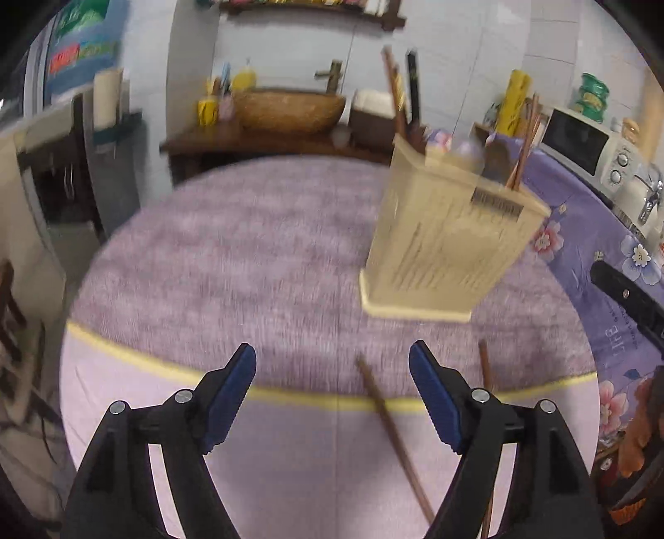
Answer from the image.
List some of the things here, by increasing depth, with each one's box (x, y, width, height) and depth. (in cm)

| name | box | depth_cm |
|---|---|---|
| brown wooden chopstick | [382, 46, 25, 93] | 14.7 |
| black handled utensil | [407, 49, 14, 76] | 15.0 |
| brown wooden chopstick | [356, 355, 79, 170] | 15.7 |
| beige plastic utensil holder | [359, 136, 191, 186] | 17.6 |
| brown wooden chopstick | [478, 339, 15, 200] | 20.7 |
| brown and white container | [349, 89, 46, 63] | 59.8 |
| woven basket | [233, 89, 113, 45] | 59.9 |
| yellow cup | [198, 97, 21, 29] | 73.2 |

